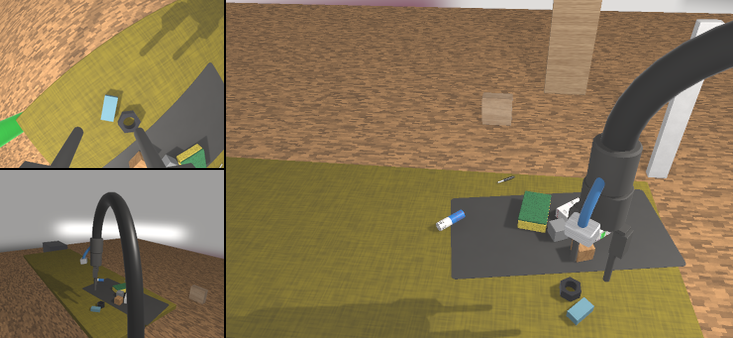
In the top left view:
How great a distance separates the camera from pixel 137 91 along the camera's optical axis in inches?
10.23

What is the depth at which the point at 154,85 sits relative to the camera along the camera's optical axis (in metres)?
0.259

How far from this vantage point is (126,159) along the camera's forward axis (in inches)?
10.47

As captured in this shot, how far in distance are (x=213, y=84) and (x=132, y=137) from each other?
0.762 ft

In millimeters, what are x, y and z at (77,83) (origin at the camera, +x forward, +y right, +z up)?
(261, -69, 1)

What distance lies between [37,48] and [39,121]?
0.992m

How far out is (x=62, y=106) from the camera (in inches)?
10.36

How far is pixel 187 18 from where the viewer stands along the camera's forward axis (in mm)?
251

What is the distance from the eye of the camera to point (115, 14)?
3.310 feet

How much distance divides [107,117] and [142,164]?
0.401ft

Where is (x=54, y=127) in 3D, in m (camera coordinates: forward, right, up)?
(0.266, -0.127, -0.094)

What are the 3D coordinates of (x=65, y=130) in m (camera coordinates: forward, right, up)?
(0.266, -0.102, -0.100)

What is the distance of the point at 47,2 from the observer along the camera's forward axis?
1008 mm

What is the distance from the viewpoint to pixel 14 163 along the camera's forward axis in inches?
42.82

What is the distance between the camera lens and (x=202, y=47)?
253 mm
